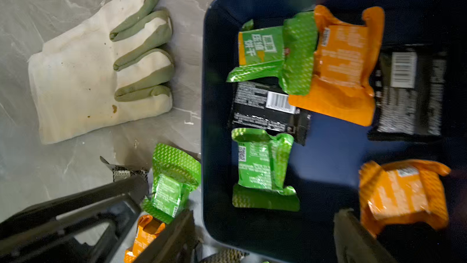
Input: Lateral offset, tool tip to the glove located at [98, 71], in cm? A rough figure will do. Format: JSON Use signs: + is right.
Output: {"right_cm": -21}
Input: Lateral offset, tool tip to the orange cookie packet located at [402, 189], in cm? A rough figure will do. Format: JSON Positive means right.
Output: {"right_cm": 11}
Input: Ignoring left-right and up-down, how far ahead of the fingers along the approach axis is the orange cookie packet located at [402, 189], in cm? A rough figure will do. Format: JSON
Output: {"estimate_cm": 5}
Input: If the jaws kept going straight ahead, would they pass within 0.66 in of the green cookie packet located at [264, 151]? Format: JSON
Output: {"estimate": false}
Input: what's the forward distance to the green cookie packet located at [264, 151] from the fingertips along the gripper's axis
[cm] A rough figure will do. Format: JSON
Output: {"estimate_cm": 8}
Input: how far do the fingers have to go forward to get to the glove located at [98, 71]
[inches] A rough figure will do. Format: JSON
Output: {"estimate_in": 7}
